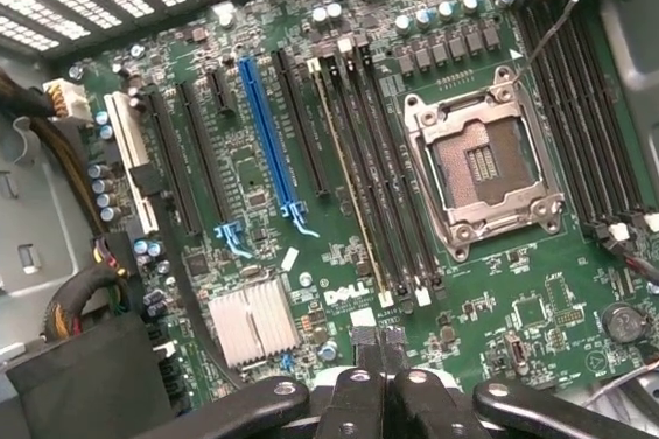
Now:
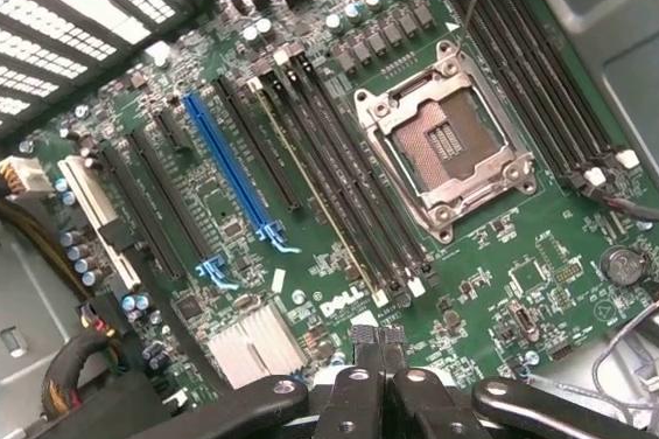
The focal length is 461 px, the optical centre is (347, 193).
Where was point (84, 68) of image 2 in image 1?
[151, 10]
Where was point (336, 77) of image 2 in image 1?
[392, 77]
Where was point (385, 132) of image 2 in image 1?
[427, 141]
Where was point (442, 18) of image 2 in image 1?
[508, 44]
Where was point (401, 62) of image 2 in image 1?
[458, 77]
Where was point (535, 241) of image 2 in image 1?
[546, 279]
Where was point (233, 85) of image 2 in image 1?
[291, 61]
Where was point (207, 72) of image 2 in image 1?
[267, 42]
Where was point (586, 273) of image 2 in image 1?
[586, 322]
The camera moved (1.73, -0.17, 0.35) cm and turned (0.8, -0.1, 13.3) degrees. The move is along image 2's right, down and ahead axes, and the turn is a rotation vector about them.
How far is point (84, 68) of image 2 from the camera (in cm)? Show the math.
Match in image 1: (151, 10)
Lens distortion: small
Without the rotation = (151, 10) rotated by (-0.8, 0.1, -13.3) degrees = (117, 67)
Disparity in x = 117 - 84 = 33 px
Pixels from centre = 117 - 347 = -230 px
Depth = (focal length · move right - pixels from centre · move ahead) / disparity = (461 · 1.73 - (-230) · 0.35) / 33 = (797.53 - (-80.5)) / 33 = 878.03 / 33 = 26.6 cm
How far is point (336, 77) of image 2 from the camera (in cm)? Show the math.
Match in image 1: (392, 77)
Lens distortion: small
Without the rotation = (392, 77) rotated by (-0.8, 0.1, -13.3) degrees = (366, 76)
Disparity in x = 366 - 336 = 30 px
Pixels from centre = 366 - 347 = 19 px
Depth = (focal length · move right - pixels from centre · move ahead) / disparity = (461 · 1.73 - 19 · 0.35) / 30 = (797.53 - 6.65) / 30 = 790.88 / 30 = 26.4 cm
